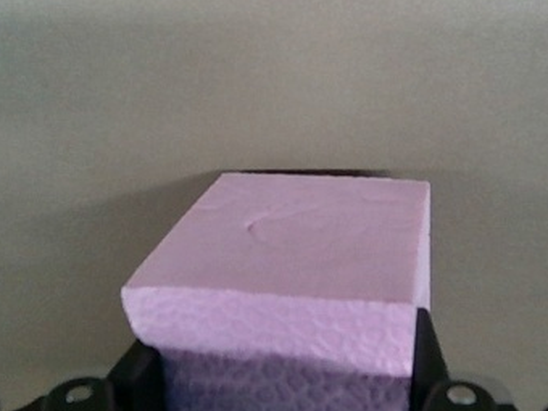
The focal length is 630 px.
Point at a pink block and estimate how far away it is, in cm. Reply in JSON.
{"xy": [279, 298], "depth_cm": 11.9}
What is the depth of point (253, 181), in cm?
17.9
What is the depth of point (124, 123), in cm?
18.3
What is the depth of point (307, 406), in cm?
12.5
